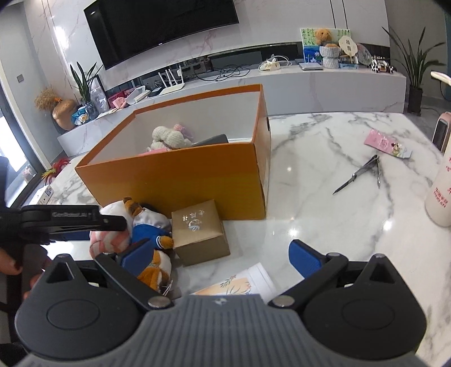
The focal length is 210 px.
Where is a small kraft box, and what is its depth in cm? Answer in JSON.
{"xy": [198, 228], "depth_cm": 23.5}
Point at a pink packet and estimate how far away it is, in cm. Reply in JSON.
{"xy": [387, 144], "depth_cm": 30.9}
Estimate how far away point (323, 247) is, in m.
0.220
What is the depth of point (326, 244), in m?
0.221
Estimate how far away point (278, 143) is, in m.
0.399
